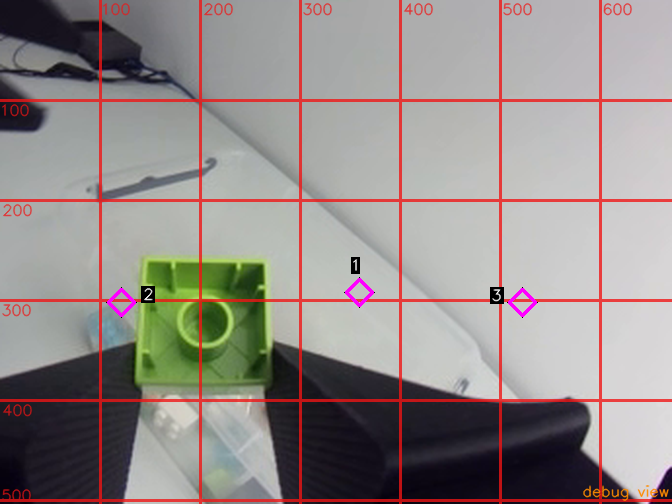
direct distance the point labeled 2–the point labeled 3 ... 51.3 centimeters
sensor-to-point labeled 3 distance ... 56.8 centimeters
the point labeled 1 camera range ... 35.5 centimeters
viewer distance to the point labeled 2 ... 22.4 centimeters
